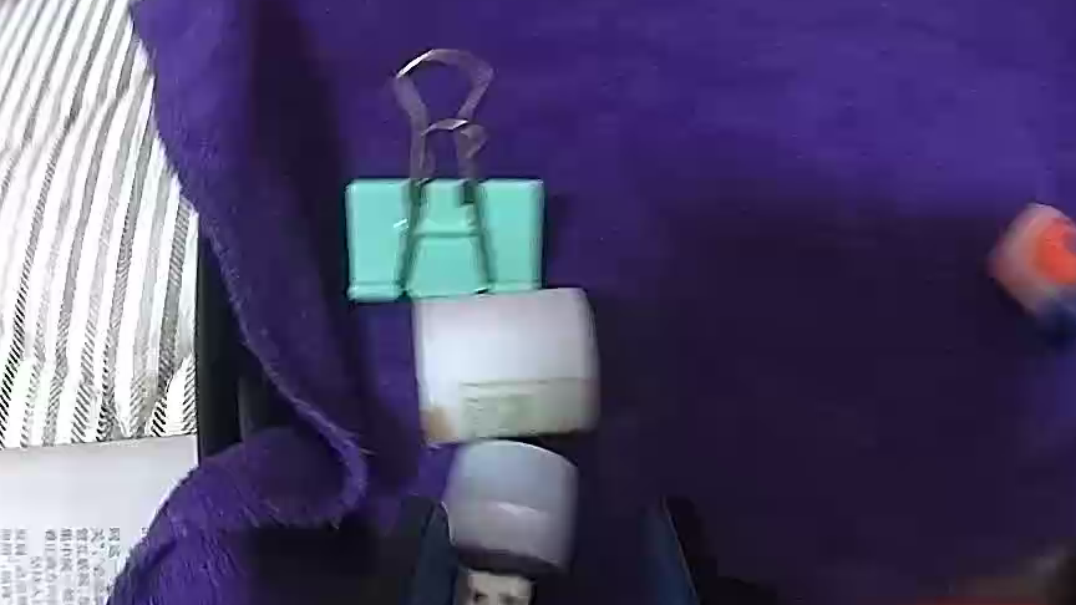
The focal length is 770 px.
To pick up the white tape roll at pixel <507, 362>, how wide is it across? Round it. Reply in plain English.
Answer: Somewhere near 3 cm.
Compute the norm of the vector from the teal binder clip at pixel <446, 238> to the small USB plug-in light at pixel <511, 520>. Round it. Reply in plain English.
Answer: They're about 7 cm apart.
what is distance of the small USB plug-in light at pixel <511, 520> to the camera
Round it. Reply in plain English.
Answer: Roughly 13 cm.
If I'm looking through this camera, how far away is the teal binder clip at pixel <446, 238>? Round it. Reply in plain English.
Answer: It's roughly 16 cm from the lens.
